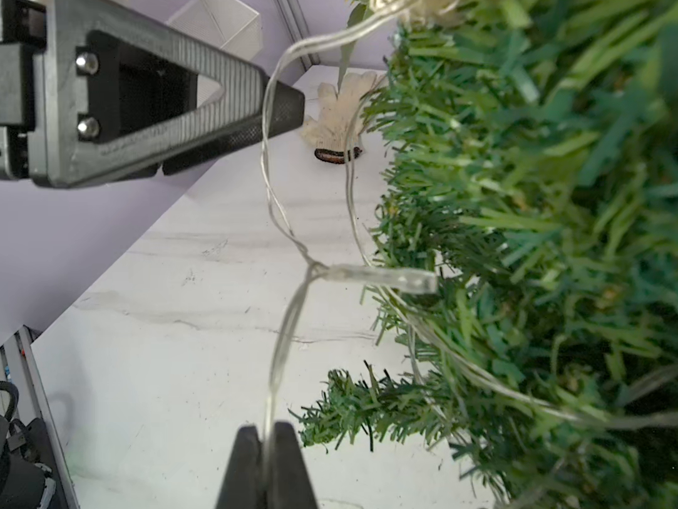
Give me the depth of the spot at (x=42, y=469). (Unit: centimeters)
44.7 centimeters

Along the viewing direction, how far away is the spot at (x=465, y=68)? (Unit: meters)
0.097 meters

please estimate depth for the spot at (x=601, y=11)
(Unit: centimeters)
6.8 centimeters

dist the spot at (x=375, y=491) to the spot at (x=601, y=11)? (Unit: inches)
14.3 inches

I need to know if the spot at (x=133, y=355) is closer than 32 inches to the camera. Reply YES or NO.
YES

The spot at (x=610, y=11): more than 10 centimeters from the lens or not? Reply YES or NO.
NO

